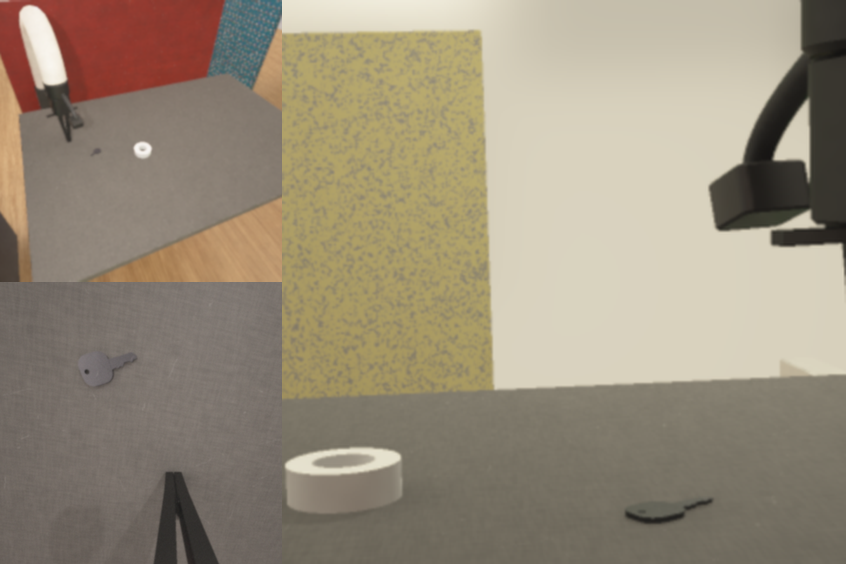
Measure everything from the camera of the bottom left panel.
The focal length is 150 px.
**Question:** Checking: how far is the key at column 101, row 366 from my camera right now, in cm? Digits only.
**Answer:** 12.7

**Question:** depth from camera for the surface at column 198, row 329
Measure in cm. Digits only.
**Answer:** 11.3

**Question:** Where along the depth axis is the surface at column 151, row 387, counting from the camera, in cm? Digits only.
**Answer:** 12.8

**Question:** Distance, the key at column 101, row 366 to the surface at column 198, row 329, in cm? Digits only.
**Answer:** 8.2

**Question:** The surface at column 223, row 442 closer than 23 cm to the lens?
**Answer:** yes

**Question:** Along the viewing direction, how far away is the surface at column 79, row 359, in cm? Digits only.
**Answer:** 13.1

